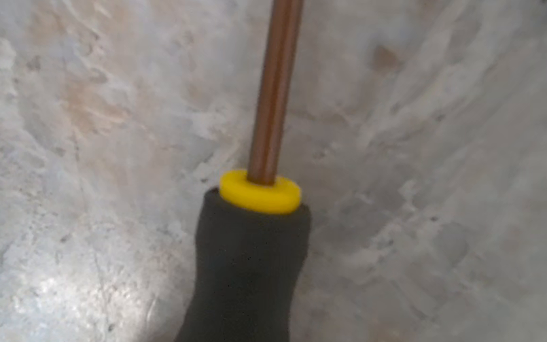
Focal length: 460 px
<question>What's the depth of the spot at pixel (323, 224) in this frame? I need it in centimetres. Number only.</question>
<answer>9.0</answer>
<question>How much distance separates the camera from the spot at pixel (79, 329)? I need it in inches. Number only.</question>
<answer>3.9</answer>
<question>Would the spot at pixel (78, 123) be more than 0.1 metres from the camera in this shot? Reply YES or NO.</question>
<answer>NO.</answer>
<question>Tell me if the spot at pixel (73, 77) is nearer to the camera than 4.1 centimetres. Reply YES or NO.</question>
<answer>NO.</answer>
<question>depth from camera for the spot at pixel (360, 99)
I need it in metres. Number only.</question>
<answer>0.083</answer>
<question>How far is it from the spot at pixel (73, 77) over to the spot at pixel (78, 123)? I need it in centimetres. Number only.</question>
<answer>0.8</answer>
